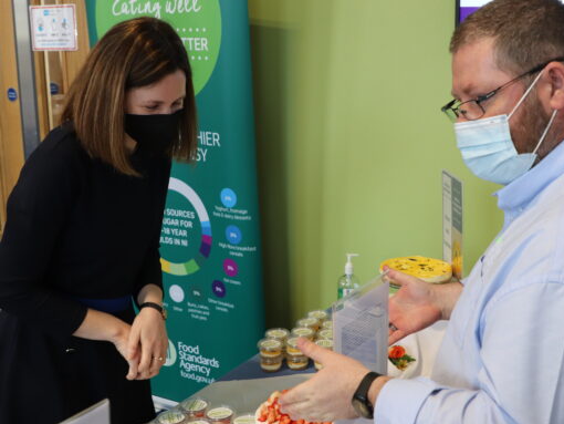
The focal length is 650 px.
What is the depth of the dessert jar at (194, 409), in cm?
164.9
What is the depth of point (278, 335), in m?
2.09
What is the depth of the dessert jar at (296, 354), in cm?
198.9
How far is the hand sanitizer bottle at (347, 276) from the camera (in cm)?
258.2
